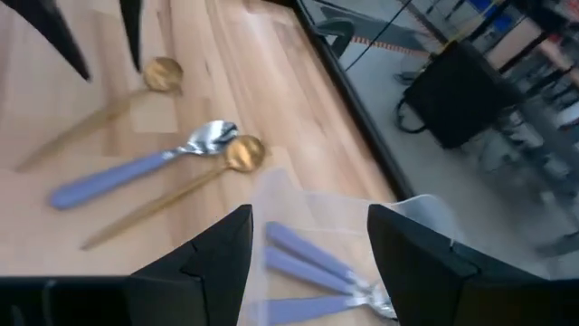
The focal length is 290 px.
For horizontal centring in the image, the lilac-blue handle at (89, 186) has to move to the right.
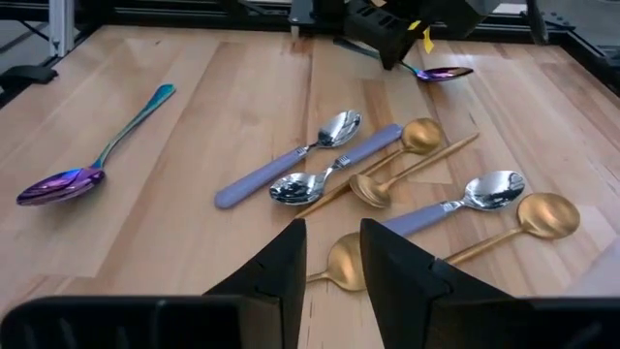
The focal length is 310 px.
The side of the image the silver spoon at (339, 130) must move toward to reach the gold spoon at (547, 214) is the right.
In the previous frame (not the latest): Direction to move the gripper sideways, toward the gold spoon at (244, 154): left.
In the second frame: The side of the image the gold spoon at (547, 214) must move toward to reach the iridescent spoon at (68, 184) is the left.
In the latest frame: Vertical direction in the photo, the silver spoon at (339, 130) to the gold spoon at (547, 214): down.
